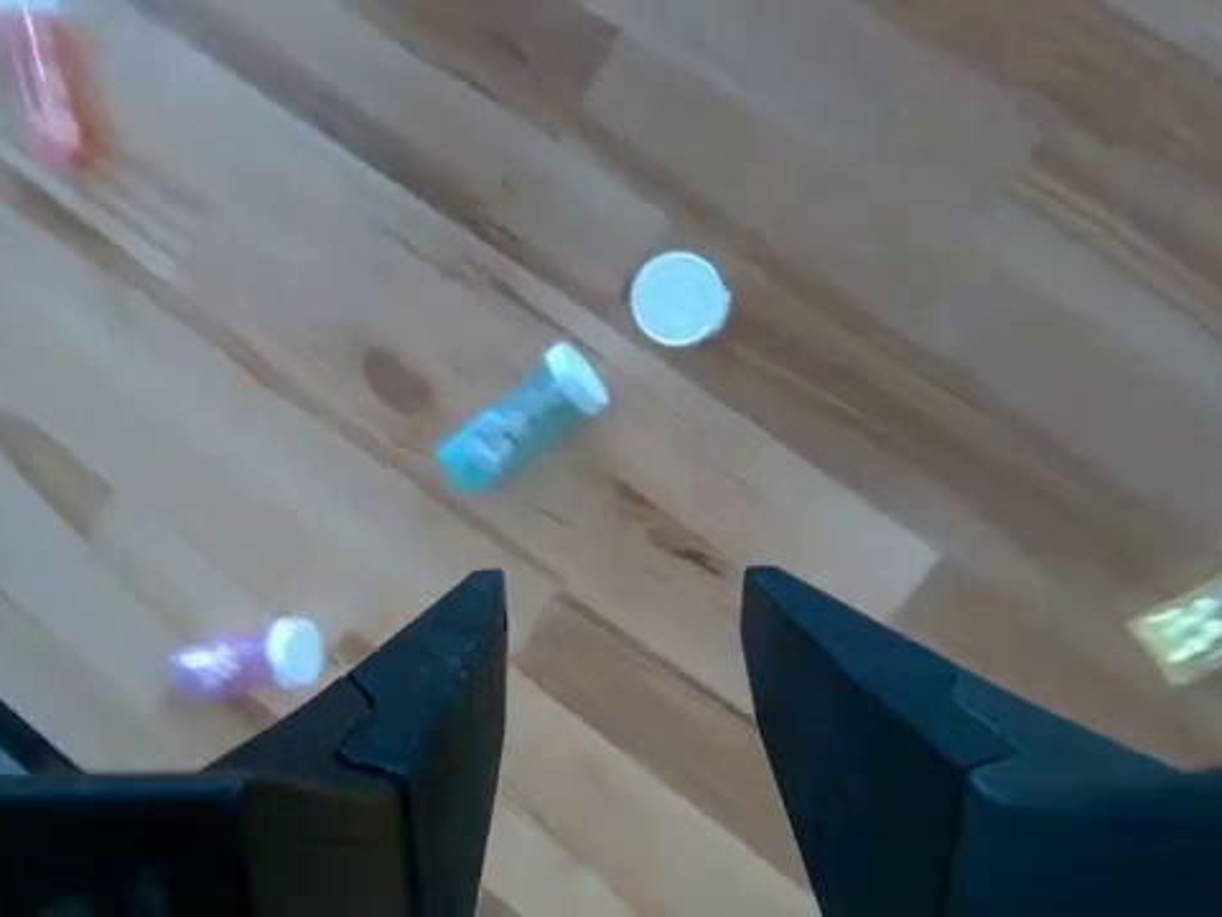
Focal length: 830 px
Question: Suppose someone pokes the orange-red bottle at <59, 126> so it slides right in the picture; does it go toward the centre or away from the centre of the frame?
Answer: toward the centre

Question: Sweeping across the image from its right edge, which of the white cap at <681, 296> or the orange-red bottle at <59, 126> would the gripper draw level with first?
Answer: the white cap

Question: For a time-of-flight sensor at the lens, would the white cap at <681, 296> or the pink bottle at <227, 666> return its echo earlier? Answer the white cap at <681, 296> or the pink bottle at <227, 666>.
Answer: the white cap

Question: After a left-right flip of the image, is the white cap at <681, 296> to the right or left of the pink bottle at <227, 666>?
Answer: left

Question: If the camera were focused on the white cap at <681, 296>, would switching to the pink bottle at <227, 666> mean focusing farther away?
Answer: yes

